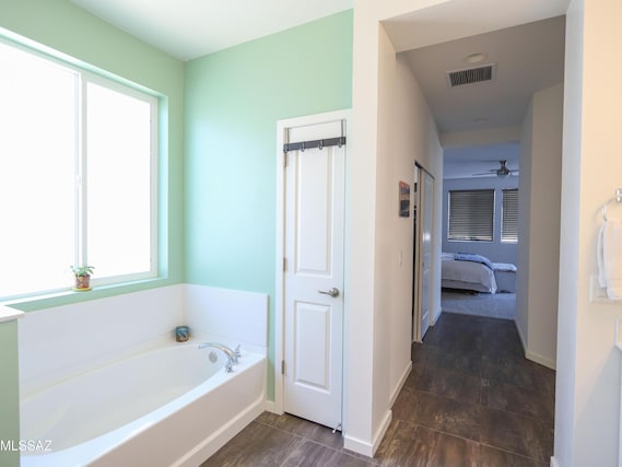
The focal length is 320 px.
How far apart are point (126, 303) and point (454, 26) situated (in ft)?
9.41

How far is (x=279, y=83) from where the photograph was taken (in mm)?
2325

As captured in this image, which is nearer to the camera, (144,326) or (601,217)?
(601,217)

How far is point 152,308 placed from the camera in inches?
102

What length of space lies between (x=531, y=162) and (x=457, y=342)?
7.16ft

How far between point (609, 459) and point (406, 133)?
2.29 metres

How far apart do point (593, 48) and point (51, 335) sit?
3276 mm

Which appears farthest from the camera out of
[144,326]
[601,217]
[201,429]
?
[144,326]

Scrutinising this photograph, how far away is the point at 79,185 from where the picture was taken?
2.24m

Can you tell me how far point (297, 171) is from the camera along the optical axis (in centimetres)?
226

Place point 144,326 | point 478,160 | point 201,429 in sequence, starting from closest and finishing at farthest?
point 201,429, point 144,326, point 478,160

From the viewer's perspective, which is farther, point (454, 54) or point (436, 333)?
point (436, 333)

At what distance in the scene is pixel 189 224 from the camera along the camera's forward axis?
2801 mm

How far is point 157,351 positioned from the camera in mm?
2506

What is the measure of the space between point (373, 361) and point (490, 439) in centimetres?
102

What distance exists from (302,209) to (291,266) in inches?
16.6

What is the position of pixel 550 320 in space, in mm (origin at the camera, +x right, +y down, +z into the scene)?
(2425, 887, 3242)

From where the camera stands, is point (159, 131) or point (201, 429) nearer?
point (201, 429)

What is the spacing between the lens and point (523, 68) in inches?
110

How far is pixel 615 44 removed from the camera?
4.53ft

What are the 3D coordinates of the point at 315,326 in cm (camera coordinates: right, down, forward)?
(3, 65, 222)

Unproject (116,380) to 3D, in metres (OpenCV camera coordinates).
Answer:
(-1.40, 1.05, 2.24)

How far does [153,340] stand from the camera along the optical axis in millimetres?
2587
